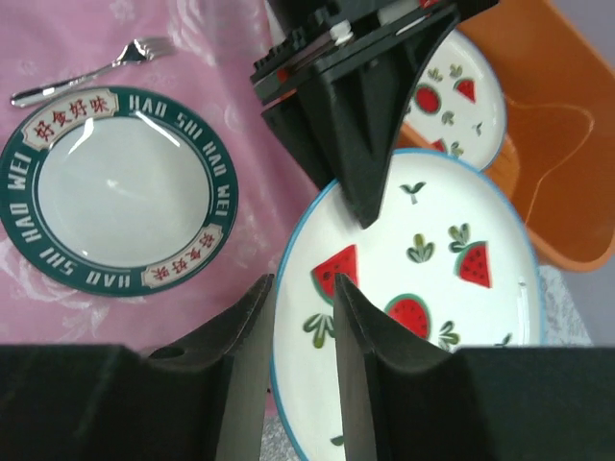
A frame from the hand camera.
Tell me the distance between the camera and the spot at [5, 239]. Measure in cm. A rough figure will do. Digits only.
31

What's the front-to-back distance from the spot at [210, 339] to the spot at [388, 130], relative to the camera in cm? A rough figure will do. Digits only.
11

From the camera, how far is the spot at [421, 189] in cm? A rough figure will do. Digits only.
23

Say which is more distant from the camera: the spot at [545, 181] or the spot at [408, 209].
spot at [545, 181]

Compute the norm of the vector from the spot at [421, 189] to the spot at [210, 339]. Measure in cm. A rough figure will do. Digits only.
18

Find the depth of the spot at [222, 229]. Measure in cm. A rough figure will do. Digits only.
37

